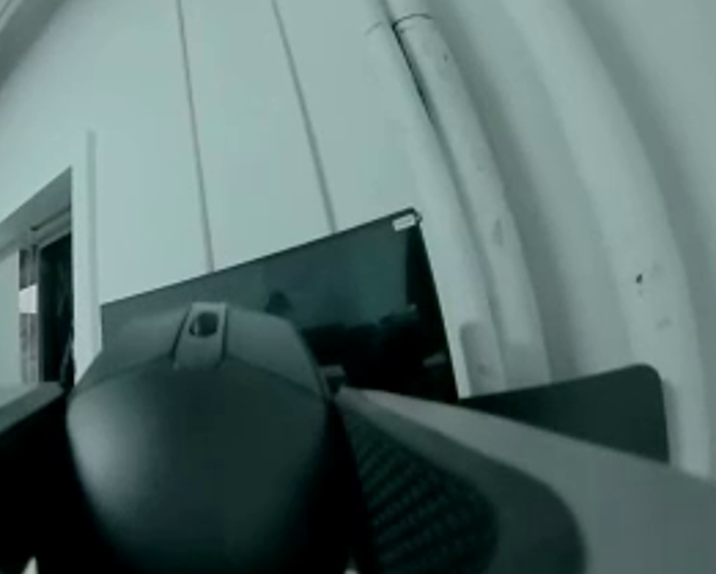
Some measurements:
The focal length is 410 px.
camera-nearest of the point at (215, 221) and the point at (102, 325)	the point at (102, 325)
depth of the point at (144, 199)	98.5 centimetres
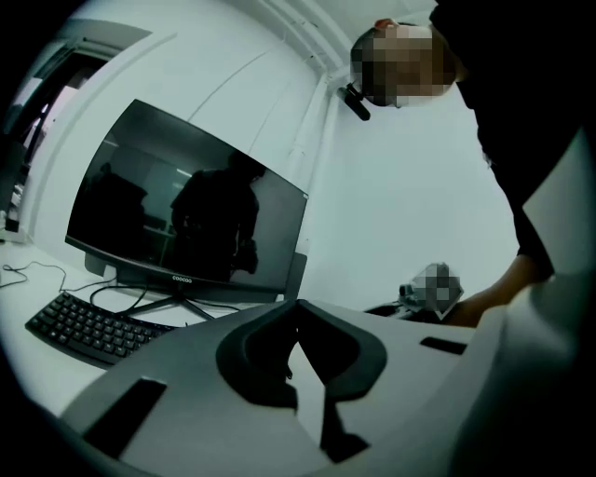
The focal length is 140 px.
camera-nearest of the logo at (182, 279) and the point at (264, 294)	the logo at (182, 279)
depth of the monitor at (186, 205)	27.0 centimetres
